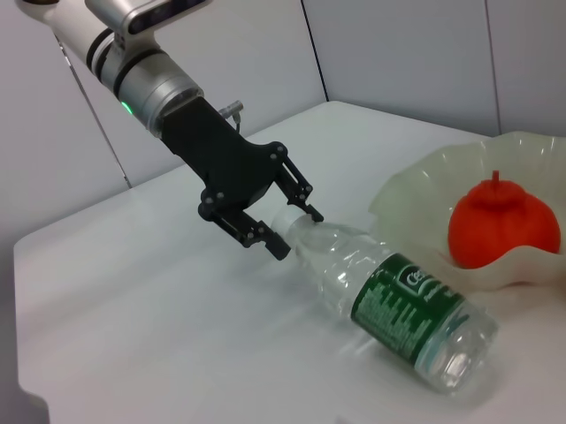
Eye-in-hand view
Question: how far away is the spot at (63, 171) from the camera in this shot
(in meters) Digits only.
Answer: 0.845

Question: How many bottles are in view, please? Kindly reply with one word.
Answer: One

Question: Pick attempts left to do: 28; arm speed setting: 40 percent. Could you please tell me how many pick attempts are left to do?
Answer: There are 28 pick attempts left to do.

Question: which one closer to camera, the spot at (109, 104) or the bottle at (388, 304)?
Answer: bottle at (388, 304)

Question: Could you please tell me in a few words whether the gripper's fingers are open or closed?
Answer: Open, with fingers apart

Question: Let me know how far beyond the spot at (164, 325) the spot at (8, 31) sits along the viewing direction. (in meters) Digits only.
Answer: 0.225

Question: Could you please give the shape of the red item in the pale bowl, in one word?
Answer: Round

